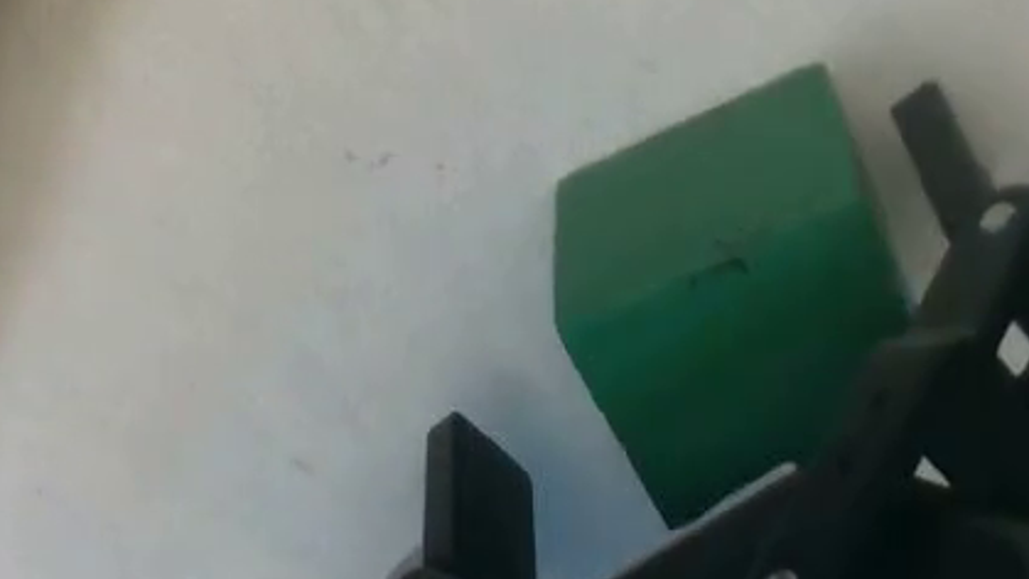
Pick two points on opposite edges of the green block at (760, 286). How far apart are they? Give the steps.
True size: about 5.0 cm
Endpoints: (577, 370), (883, 231)
Apparent size = sqrt((883 - 577)^2 + (370 - 231)^2) = 336 px
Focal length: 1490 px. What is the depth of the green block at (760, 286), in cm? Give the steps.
Distance from the camera = focal length * true size / apparent size = 1490 * 5.0 / 336 = 22.2 cm
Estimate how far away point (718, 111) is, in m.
0.256
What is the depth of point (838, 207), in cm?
21.6
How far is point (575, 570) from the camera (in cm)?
32.9
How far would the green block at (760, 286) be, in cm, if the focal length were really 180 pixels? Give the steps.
Distance from the camera = focal length * true size / apparent size = 180 * 5.0 / 336 = 2.7 cm
